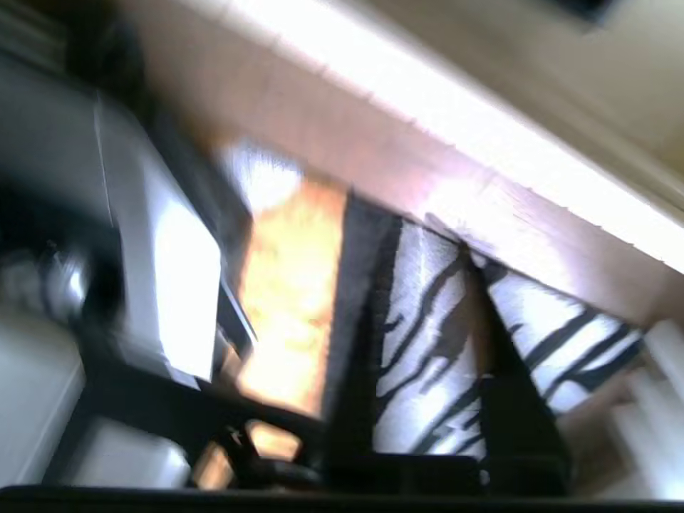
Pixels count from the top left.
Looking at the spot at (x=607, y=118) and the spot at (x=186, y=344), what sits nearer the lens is the spot at (x=607, y=118).
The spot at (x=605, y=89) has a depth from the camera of 28.3 cm.
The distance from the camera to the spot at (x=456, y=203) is 66.0 cm.
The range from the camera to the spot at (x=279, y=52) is 57.4 cm.
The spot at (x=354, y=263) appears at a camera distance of 71.7 cm.
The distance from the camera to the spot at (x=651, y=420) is 72.8 cm.
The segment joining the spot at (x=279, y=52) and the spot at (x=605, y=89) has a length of 40.7 cm.
